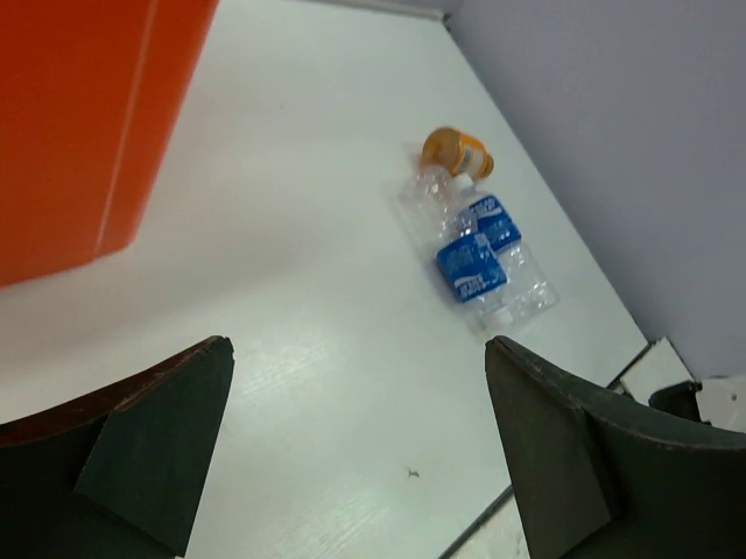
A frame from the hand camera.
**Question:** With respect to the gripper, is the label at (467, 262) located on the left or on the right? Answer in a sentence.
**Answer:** Compared with the jaws, the label at (467, 262) is off to the right.

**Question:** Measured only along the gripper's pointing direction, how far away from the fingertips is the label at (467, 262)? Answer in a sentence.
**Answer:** For the fingertips to be even with the label at (467, 262), the arm must advance 26.9 centimeters.

